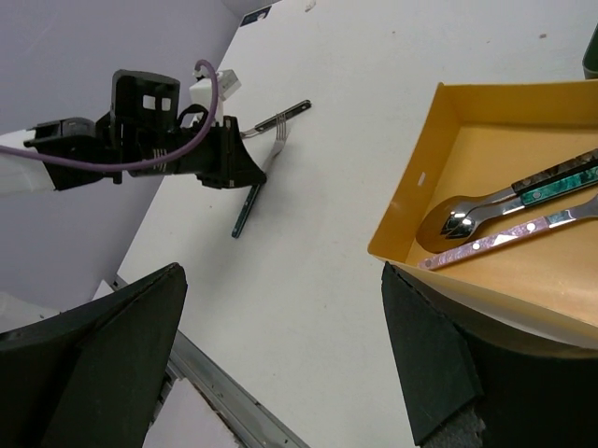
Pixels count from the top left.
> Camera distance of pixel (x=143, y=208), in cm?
88.4 cm
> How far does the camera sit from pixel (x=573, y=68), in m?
0.343 m
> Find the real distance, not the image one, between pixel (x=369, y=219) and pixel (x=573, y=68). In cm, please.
24.3 cm
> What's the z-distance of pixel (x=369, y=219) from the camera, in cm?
43.0 cm
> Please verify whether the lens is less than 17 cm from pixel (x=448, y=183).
no
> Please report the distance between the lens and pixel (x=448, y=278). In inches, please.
11.7 in
